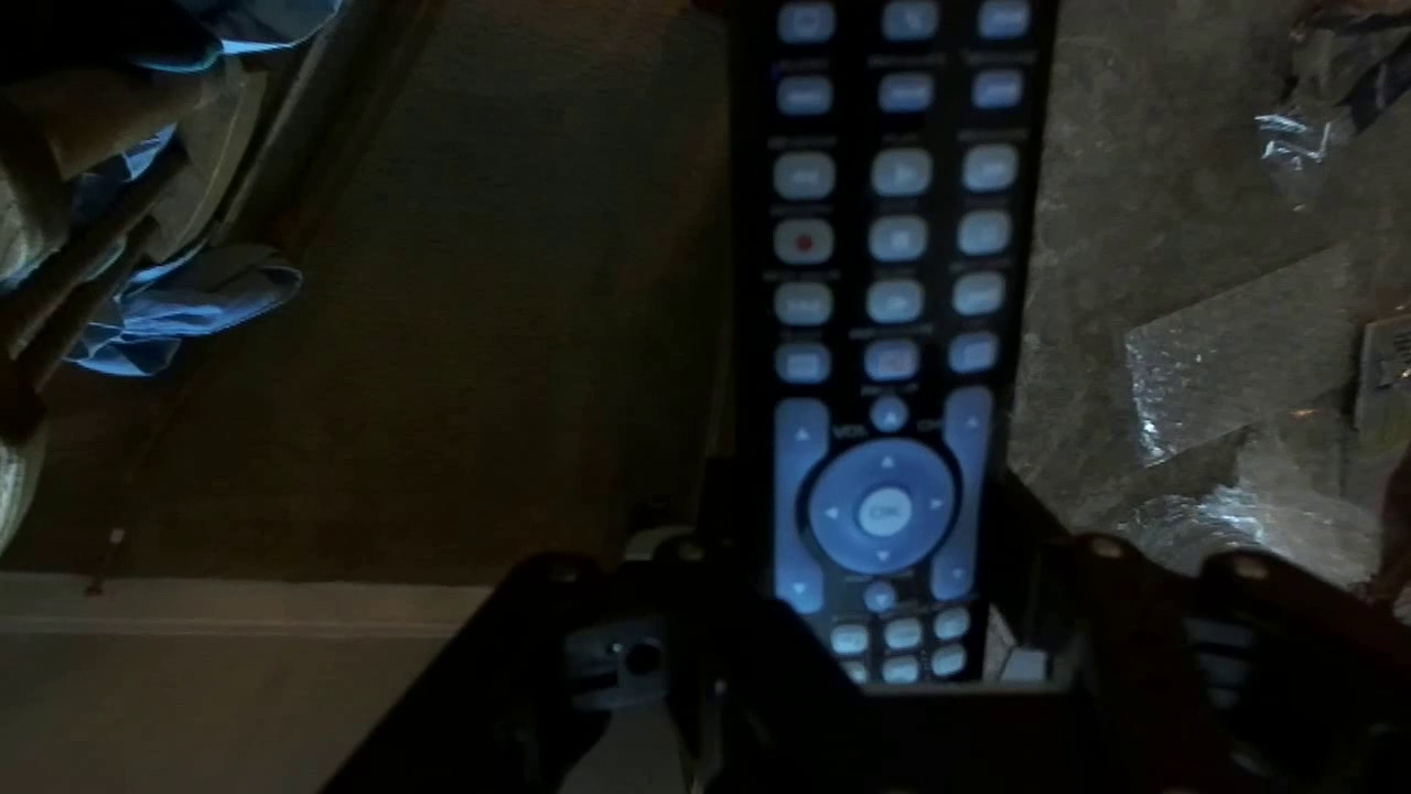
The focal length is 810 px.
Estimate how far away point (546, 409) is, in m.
0.985
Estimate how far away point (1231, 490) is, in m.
0.432
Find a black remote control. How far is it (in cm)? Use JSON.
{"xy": [889, 92], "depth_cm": 11.7}
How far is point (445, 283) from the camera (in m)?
0.912
